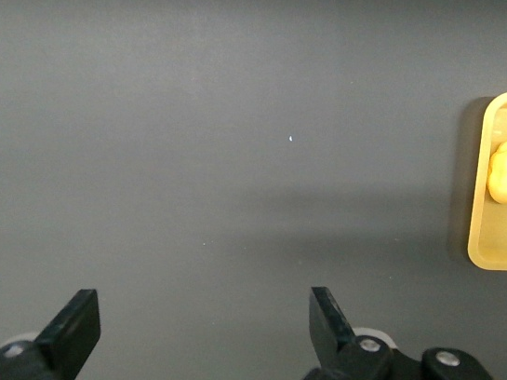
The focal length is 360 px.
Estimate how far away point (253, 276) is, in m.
0.596
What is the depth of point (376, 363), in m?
0.097
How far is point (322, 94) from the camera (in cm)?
53.6
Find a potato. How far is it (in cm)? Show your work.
Pixel: (506, 171)
Edges: (504, 142), (504, 203)
Size in pixels = 203 - 142 = 61 px
Actual size ~ 8.8 cm
Distance = focal length * actual size / size in pixels = 360 * 8.8 / 61 = 51.9 cm
